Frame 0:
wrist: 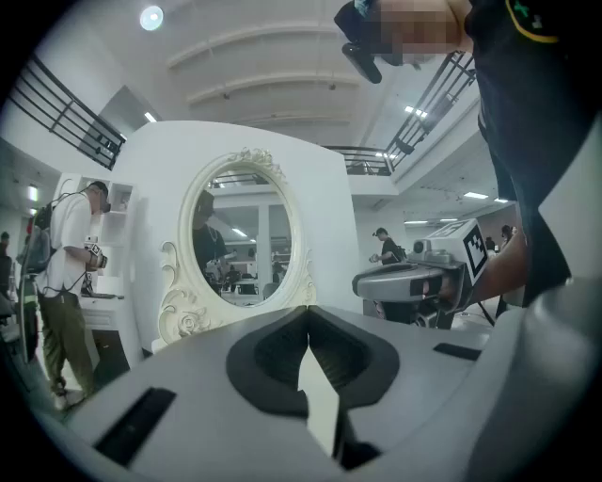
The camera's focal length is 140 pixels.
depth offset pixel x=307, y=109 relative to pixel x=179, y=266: 318.5 centimeters
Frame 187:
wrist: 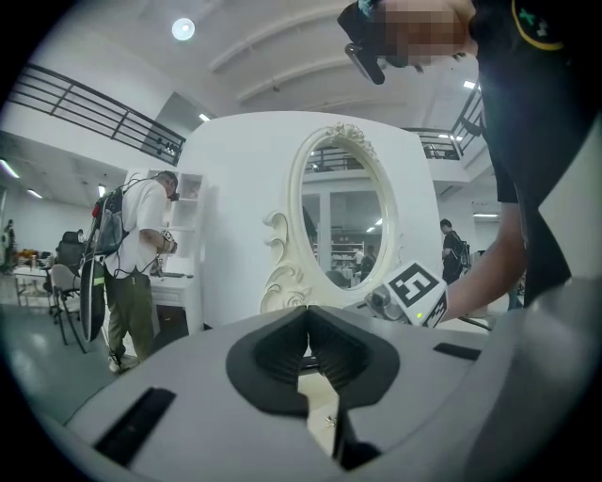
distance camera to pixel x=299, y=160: 37.3 centimeters
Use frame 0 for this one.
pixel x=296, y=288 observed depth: 63.2 centimeters
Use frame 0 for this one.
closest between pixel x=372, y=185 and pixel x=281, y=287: pixel x=281, y=287
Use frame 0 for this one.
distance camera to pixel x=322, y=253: 89.0 centimeters
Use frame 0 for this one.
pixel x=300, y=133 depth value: 409.8 centimeters
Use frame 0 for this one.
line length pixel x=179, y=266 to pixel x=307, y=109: 520.7 centimeters
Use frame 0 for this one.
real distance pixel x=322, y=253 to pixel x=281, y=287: 37.1 centimeters
